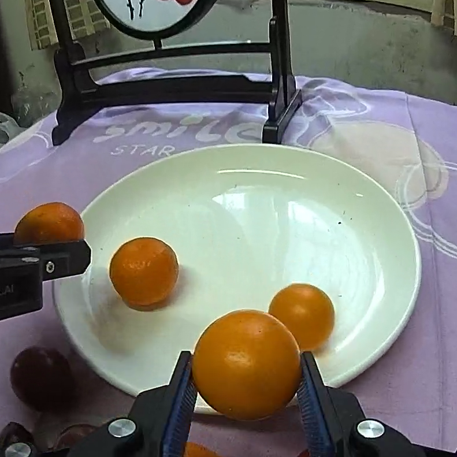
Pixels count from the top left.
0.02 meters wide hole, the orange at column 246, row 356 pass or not No.
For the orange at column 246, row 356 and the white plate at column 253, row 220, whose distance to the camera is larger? white plate
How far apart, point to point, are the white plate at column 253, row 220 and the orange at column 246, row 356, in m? 0.198
